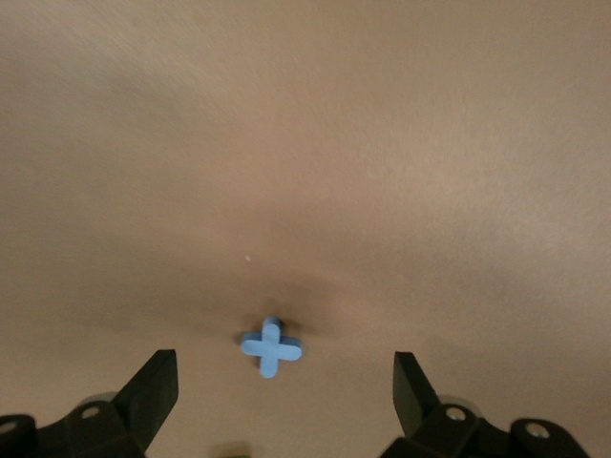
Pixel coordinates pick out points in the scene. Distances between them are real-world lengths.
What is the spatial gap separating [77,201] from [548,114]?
0.222m

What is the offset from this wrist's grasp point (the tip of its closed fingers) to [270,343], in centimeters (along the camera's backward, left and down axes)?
(-1.8, 0.8, -0.8)

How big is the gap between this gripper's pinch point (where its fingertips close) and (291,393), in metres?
0.041

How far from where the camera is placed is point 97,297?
7.07 inches

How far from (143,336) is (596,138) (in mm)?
241

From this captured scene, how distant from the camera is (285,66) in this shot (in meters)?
0.160

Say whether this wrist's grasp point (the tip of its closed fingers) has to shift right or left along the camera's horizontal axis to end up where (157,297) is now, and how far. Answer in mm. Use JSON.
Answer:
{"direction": "left", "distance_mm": 64}

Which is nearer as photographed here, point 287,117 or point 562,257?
point 287,117

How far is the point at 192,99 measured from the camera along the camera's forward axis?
16.1 centimetres

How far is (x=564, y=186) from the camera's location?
18.0 cm

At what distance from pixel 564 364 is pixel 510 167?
0.117 m

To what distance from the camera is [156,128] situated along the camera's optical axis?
0.163 meters

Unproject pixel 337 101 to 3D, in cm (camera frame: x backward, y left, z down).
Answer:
(-16.5, -1.3, -5.9)

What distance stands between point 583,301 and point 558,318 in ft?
0.050

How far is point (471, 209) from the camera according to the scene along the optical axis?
180 millimetres

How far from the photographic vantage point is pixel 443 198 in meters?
0.178

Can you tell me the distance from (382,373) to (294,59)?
0.162m

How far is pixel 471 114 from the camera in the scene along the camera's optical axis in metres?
0.169

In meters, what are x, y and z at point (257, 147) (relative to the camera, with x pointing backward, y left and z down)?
(-0.167, 0.023, -0.039)

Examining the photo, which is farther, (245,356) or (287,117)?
(245,356)

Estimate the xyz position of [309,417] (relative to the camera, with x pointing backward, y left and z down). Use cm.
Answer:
(-20.2, -0.1, 10.1)

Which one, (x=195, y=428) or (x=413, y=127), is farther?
(x=195, y=428)

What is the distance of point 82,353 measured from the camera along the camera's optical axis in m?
0.186

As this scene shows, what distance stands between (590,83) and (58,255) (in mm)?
260

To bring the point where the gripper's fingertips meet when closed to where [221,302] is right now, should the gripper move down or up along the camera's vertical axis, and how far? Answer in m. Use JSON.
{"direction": "up", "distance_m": 0.027}
